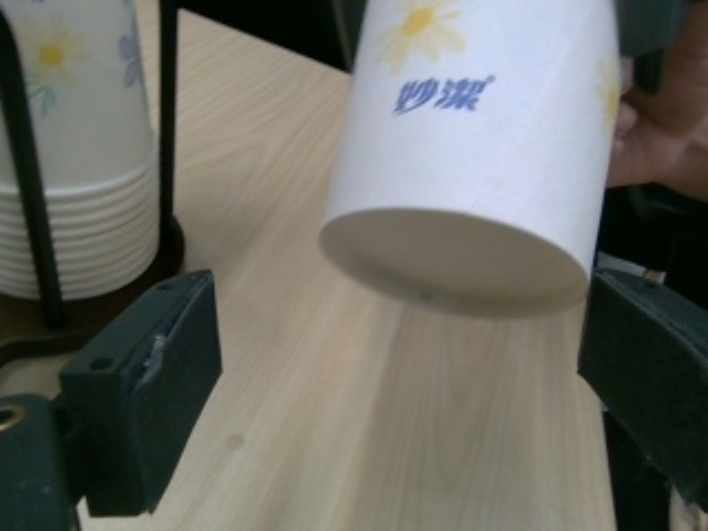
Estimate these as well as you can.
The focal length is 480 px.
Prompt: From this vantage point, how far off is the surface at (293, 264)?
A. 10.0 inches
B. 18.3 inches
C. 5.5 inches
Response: A. 10.0 inches

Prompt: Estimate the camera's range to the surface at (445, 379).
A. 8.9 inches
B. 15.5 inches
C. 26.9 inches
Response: A. 8.9 inches

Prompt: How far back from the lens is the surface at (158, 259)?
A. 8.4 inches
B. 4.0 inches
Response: A. 8.4 inches

